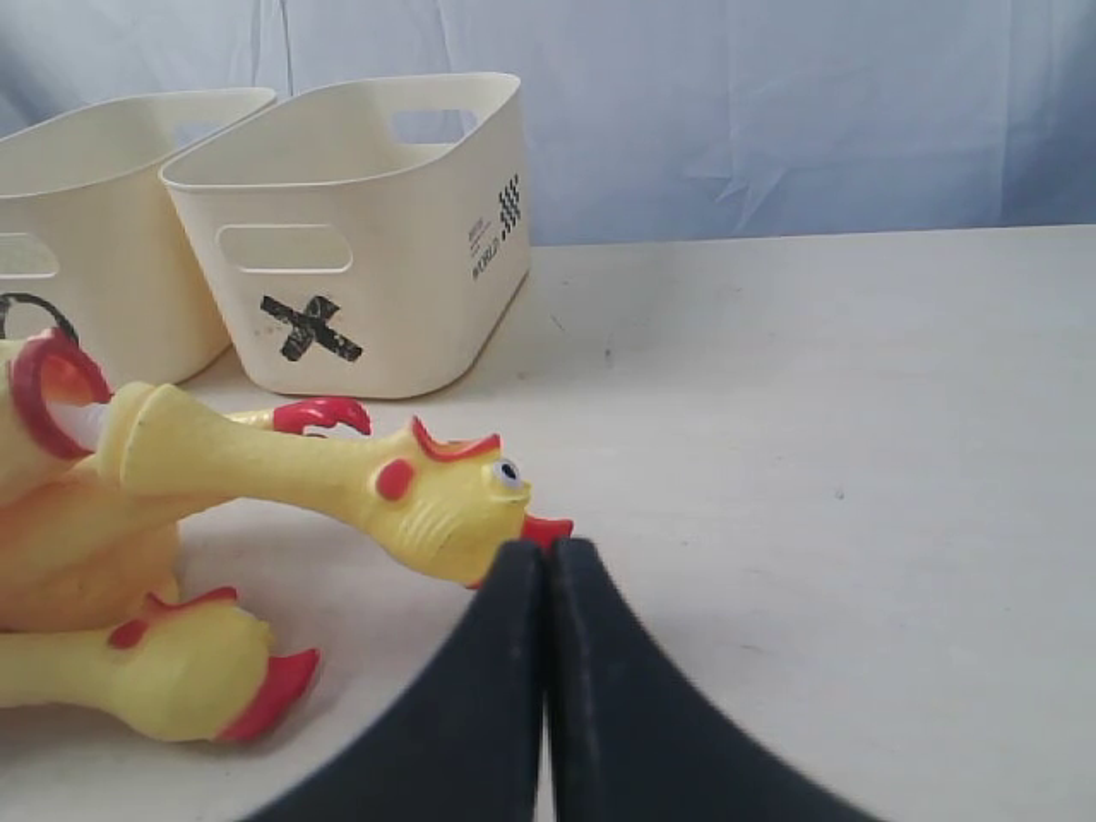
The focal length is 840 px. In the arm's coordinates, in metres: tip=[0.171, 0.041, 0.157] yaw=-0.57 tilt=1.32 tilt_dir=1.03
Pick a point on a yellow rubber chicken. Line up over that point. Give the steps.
Yellow rubber chicken: pixel (105, 470)
Where the gripper would land: below the image
Error right in the image ≈ -0.162 m
Error up in the image ≈ 0.145 m
Image right, in the arm's axes = (cos(yaw), sin(yaw)) = (cos(-0.57), sin(-0.57)) = (0.842, -0.540)
Image up, in the arm's axes = (-sin(yaw), cos(yaw)) = (0.540, 0.842)
Move = error right * image right + error up * image up = -0.162 * (0.842, -0.540) + 0.145 * (0.540, 0.842) = (-0.058, 0.210) m
Target = tip + move = (0.171, 0.041) + (-0.058, 0.210) = (0.113, 0.251) m
Distance to move = sqrt((-0.058)^2 + 0.210^2) = 0.218 m
Lined up to begin with (within 0.02 m)? 0.218 >= 0.02, so no
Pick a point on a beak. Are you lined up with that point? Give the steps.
Beak: pixel (286, 680)
Where the gripper would land: below the image
Error right in the image ≈ -0.118 m
Error up in the image ≈ 0.124 m
Image right, in the arm's axes = (cos(yaw), sin(yaw)) = (cos(-0.57), sin(-0.57)) = (0.842, -0.540)
Image up, in the arm's axes = (-sin(yaw), cos(yaw)) = (0.540, 0.842)
Move = error right * image right + error up * image up = -0.118 * (0.842, -0.540) + 0.124 * (0.540, 0.842) = (-0.032, 0.168) m
Target = tip + move = (0.171, 0.041) + (-0.032, 0.168) = (0.139, 0.209) m
Distance to move = sqrt((-0.032)^2 + 0.168^2) = 0.171 m
Lined up (within 0.02 m)? 0.171 >= 0.02, so no
